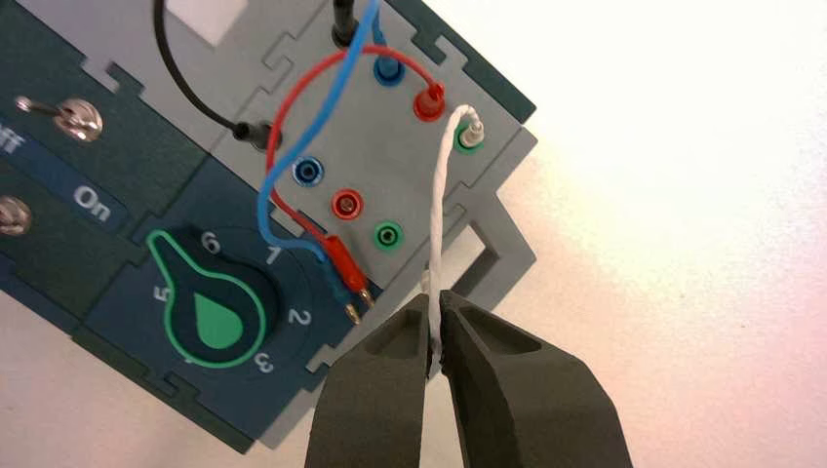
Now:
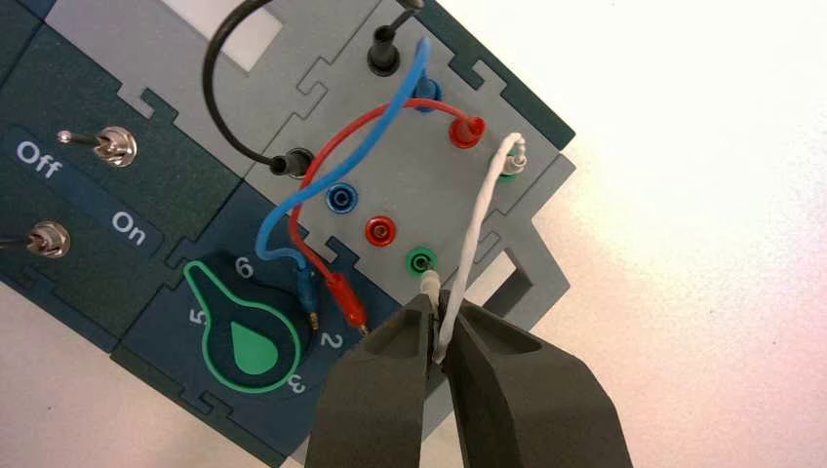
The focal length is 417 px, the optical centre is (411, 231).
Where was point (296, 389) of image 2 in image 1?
[264, 368]
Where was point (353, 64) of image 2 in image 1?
[318, 40]
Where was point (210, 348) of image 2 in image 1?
[172, 320]
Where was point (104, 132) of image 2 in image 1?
[67, 103]
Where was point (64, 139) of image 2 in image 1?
[24, 107]
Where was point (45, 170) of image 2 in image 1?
[6, 145]
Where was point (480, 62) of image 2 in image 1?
[442, 38]
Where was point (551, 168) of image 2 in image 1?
[514, 141]
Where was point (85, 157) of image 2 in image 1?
[47, 129]
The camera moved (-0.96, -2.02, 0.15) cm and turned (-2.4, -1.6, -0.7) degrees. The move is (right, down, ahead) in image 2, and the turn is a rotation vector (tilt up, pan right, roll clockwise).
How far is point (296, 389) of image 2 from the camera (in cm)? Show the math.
In image 1: (264, 368)
Lens distortion: small
Corrected for the turn = (264, 368) rotated by (2.4, 1.6, 0.7) degrees = (277, 346)
Parallax in y = 346 - 389 = -43 px
Pixels from centre = 346 - 231 = 115 px
Depth = (focal length * move down - pixels from centre * move ahead) / parallax = (417 * (-2.02) - 115 * 0.15) / (-43) = (-842.34 - 17.25) / (-43) = -859.59 / (-43) = 20.0 cm
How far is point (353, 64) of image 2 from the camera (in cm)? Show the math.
In image 1: (318, 40)
Lens distortion: small
Corrected for the turn = (318, 40) rotated by (2.4, 1.6, 0.7) degrees = (331, 19)
Parallax in y = 19 - 64 = -45 px
Pixels from centre = 19 - 231 = -212 px
Depth = (focal length * move down - pixels from centre * move ahead) / parallax = (417 * (-2.02) - (-212) * 0.15) / (-45) = (-842.34 - (-31.8)) / (-45) = -810.54 / (-45) = 18.0 cm
